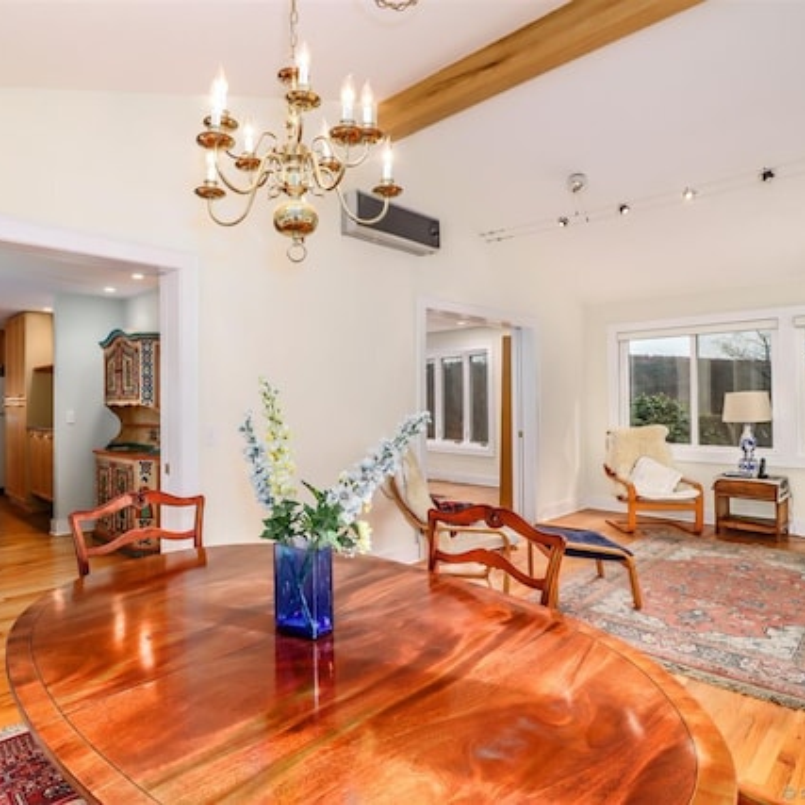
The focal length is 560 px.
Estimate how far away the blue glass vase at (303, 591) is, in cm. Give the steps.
Edges: (303, 547), (303, 639)
Real size ≈ 20.4 cm
Apparent size = 639 - 547 = 92 px
Depth = focal length · real size / apparent size = 560 · 20.4 / 92 = 124.2 cm
